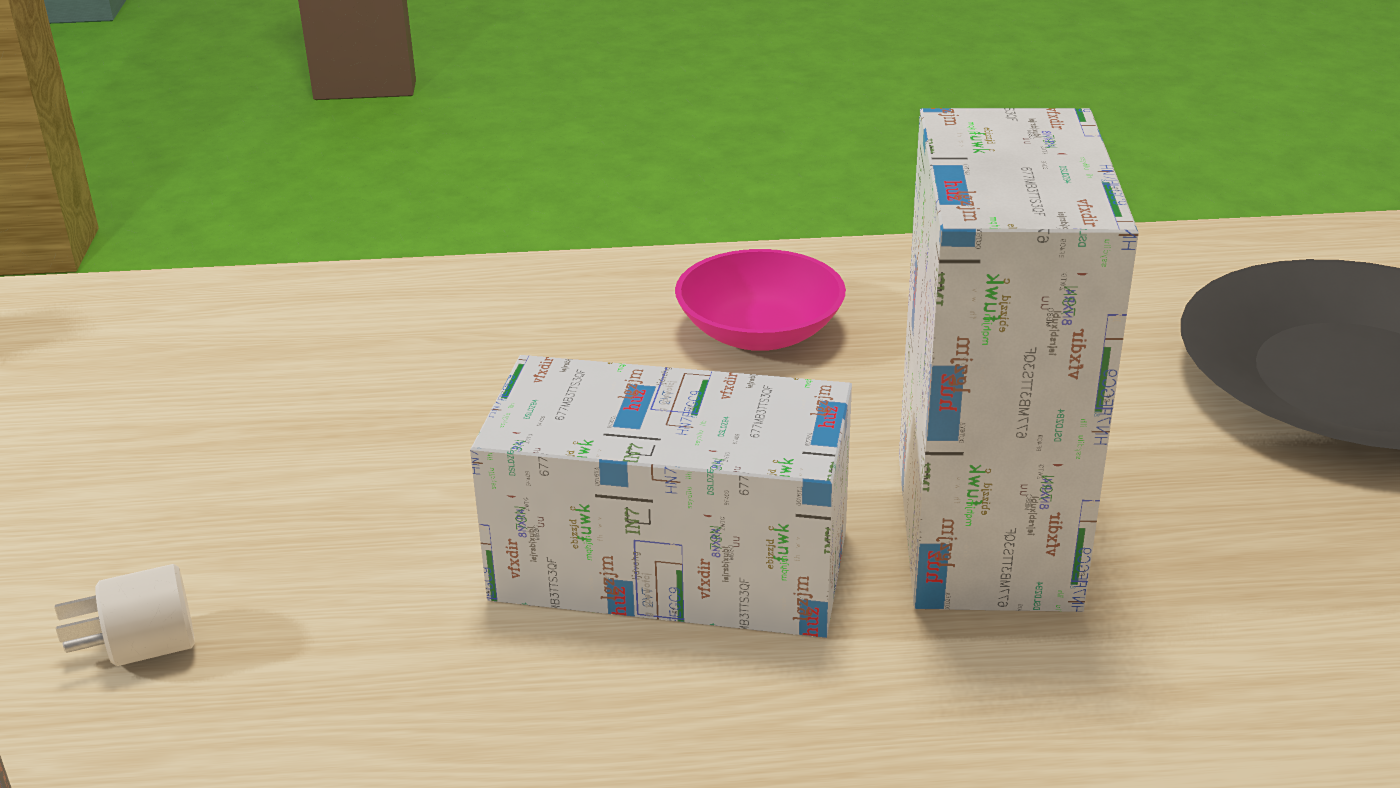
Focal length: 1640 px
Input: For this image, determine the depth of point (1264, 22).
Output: 345.5 cm
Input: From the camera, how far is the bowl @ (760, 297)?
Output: 80.4 cm
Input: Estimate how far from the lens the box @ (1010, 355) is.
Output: 55.1 cm
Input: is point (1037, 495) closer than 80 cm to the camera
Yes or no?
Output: yes
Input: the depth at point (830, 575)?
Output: 59.1 cm
